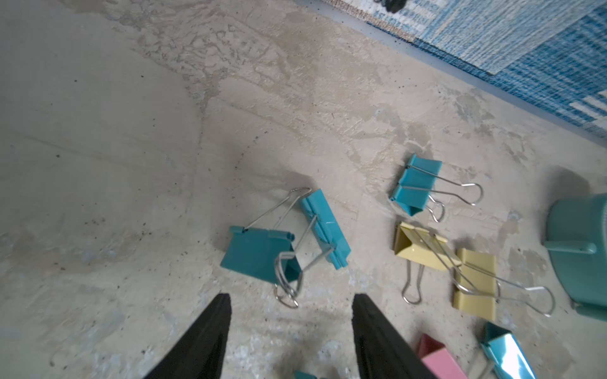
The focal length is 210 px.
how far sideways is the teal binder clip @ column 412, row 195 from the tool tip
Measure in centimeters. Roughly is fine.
Right by 10cm.
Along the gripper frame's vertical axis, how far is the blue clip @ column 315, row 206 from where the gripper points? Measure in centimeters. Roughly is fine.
Up by 1cm.
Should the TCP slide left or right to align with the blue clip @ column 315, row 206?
Right.
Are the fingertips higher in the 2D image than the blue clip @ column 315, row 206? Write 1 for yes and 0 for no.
0.
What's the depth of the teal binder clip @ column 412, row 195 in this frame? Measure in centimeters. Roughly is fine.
18cm.
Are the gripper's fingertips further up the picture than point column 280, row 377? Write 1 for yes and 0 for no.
1.
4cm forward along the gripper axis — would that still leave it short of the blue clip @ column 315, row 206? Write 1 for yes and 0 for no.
1
